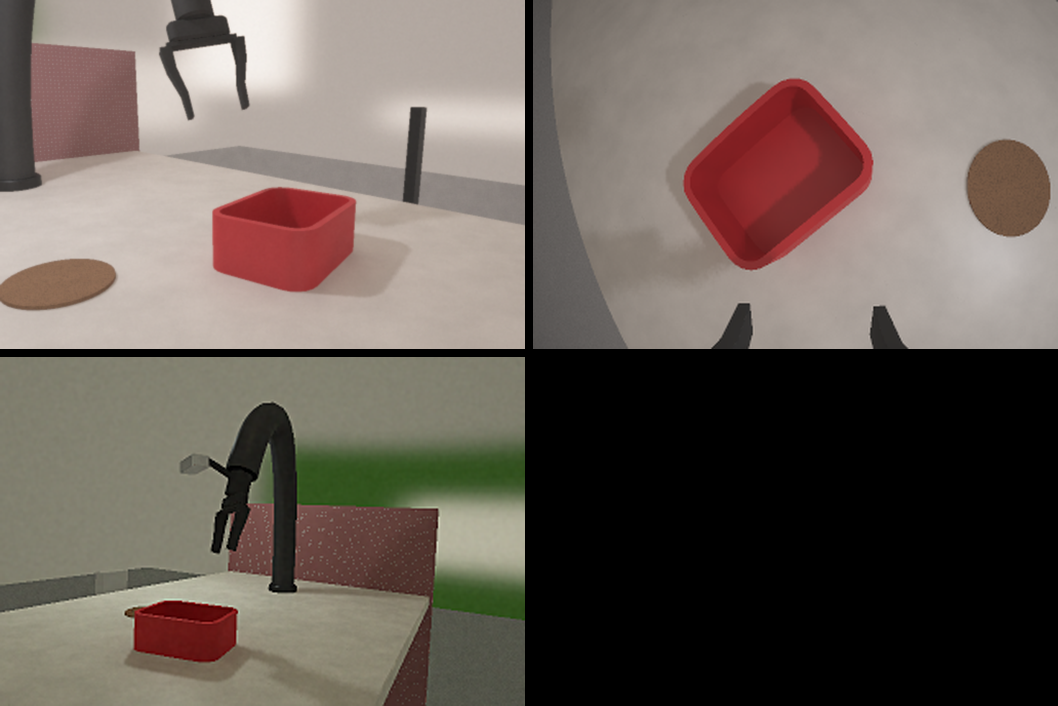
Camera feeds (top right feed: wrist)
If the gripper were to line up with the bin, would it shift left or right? left
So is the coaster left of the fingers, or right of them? right
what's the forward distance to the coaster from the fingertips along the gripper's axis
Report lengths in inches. 5.5 inches
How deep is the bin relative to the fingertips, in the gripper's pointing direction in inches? 7.3 inches
